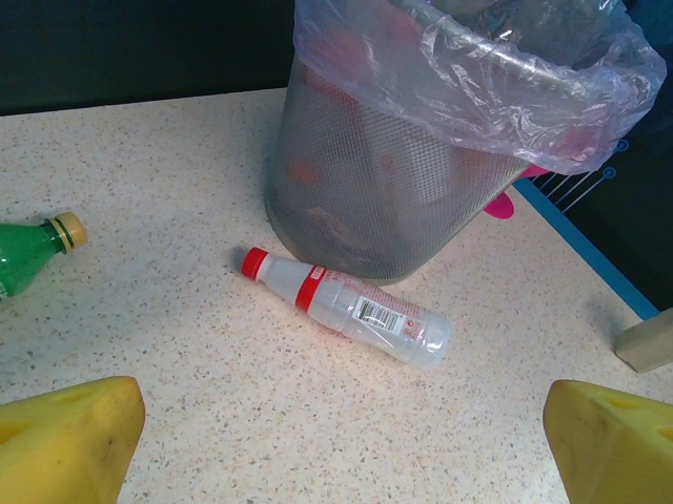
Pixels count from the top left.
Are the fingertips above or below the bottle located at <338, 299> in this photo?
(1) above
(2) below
2
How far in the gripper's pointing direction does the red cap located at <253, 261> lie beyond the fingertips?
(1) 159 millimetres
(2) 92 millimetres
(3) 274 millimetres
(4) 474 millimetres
3
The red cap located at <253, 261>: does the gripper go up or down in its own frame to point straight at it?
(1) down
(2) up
1
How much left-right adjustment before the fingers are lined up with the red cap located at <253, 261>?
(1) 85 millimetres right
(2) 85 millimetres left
2
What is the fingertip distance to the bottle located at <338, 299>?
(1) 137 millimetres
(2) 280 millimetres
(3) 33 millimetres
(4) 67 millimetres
2
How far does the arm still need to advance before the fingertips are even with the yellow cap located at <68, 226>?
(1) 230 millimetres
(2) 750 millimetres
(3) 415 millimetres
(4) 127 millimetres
1
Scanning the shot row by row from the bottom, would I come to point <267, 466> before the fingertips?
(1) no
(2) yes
2
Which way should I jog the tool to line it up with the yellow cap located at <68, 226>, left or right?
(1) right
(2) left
2
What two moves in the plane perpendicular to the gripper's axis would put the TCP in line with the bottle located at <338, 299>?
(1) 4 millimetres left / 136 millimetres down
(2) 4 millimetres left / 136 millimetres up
1
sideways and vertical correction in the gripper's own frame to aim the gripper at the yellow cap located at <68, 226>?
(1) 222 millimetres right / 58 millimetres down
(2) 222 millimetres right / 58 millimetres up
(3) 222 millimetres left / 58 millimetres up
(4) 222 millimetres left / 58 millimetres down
4
